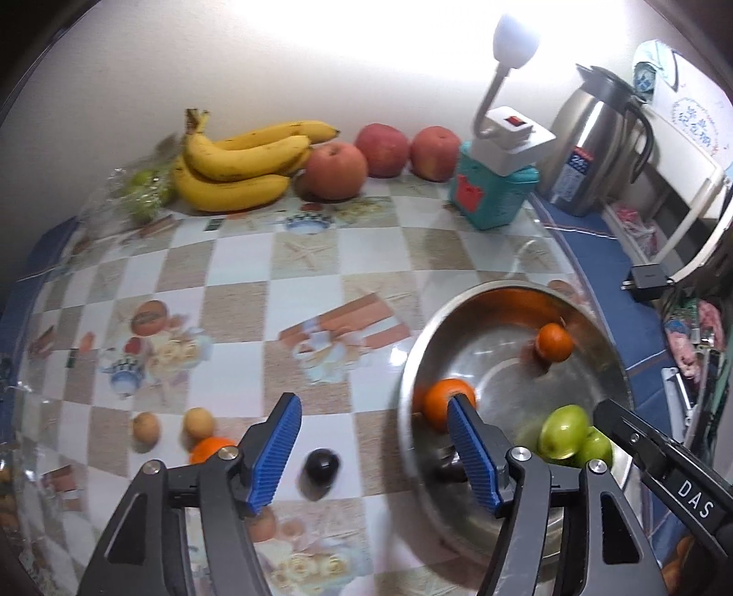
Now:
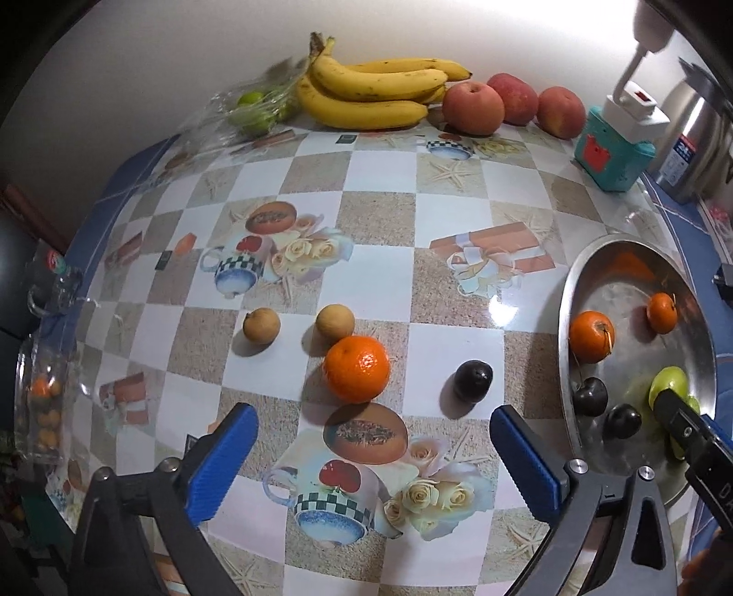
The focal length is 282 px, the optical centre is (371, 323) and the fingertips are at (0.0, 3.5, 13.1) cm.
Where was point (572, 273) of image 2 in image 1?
[418, 343]
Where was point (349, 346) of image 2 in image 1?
[205, 448]
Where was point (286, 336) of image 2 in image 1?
[166, 435]
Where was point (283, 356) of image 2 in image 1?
[167, 453]
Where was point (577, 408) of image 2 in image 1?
[437, 478]
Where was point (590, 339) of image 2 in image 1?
[441, 412]
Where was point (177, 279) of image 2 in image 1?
[83, 379]
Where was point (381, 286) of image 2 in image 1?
[236, 384]
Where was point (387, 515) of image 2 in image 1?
[276, 583]
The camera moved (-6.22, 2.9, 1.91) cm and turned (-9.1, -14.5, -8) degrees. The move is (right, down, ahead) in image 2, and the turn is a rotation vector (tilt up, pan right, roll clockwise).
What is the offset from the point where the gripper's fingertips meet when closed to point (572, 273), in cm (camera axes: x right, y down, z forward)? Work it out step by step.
Match in image 1: (418, 343)
Lens distortion: too large to triangulate
Estimated depth ≈ 15.6 cm
Right of the camera ≈ 13.9 cm
Down from the camera ≈ -3.5 cm
Offset = (right, down, depth) − fingertips = (13.9, -3.5, 15.6) − (0.0, 3.5, 13.1) = (13.9, -7.0, 2.5) cm
If I closed now, would that point be between the fingertips? no
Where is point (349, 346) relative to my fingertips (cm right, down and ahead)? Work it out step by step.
Match in image 1: (205, 448)
Lens distortion: too large to triangulate
Estimated depth ≈ 15.7 cm
Right of the camera = (x − centre x) × depth / focal length = (349 − 371) × 15.7 / 282 = -1.2 cm
Down from the camera = (y − centre y) × depth / focal length = (346 − 323) × 15.7 / 282 = 1.3 cm
Offset = (right, down, depth) − fingertips = (-1.2, 1.3, 15.7) − (0.0, 3.5, 13.1) = (-1.2, -2.2, 2.6) cm
If I closed now, would that point be between the fingertips? no
